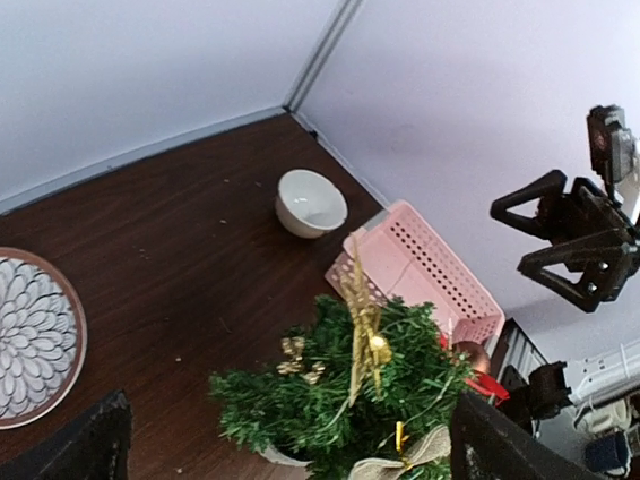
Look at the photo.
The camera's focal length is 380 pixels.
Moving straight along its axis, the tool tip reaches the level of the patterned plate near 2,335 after 179 millimeters.
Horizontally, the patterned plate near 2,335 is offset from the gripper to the left.
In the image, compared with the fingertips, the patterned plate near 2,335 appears higher.
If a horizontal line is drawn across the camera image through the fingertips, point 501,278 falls above it.
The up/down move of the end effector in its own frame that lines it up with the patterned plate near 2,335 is 164 millimeters down.
